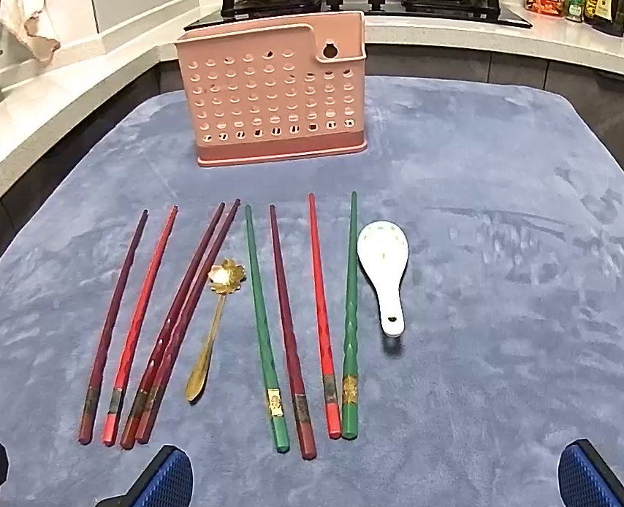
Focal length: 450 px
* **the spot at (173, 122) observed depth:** 612 millimetres
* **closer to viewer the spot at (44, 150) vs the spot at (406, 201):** the spot at (406, 201)
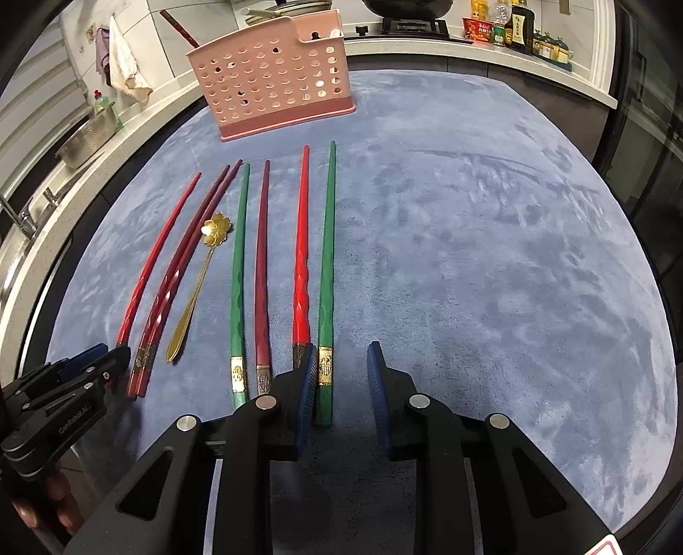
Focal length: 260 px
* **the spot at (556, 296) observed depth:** 123 millimetres
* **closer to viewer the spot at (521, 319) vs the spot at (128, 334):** the spot at (521, 319)
